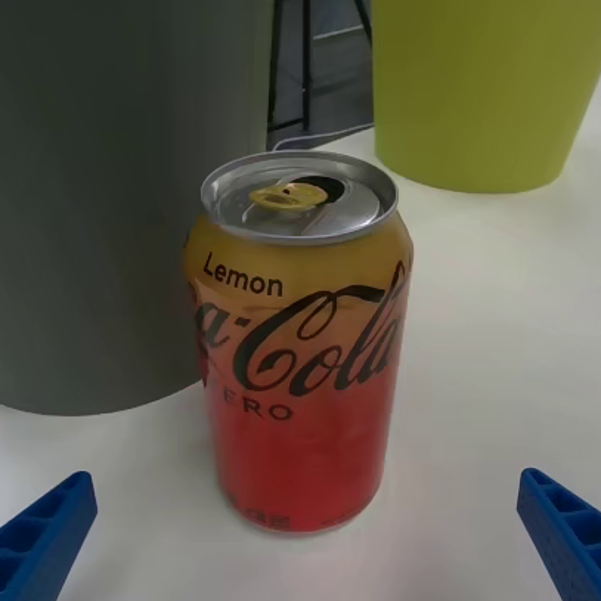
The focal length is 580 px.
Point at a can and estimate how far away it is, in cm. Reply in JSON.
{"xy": [300, 340], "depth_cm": 14.8}
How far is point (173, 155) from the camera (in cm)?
20.1
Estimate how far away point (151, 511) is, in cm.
21.8
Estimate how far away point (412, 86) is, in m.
0.407
